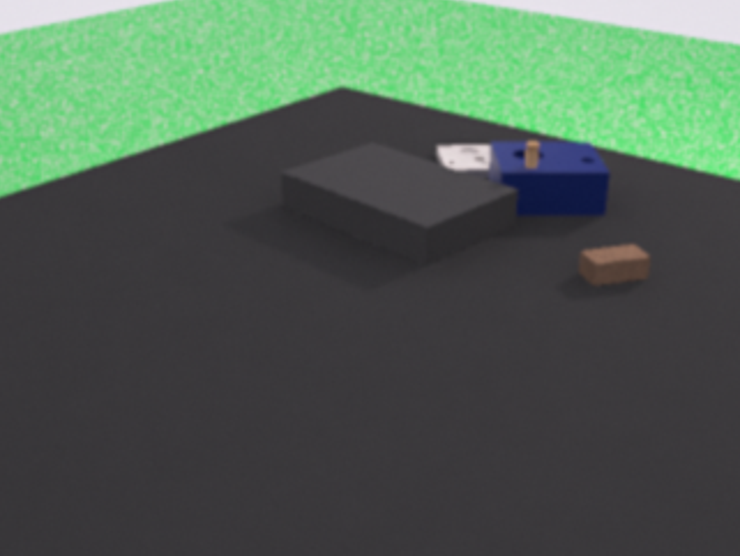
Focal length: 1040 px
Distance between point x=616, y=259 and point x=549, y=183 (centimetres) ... 16.2cm
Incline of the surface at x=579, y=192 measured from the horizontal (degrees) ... 90°
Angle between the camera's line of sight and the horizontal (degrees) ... 26°
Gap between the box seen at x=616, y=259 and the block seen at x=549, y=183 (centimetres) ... 12.3cm
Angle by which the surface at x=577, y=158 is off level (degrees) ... 0°
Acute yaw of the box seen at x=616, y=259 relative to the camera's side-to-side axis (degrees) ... 17°
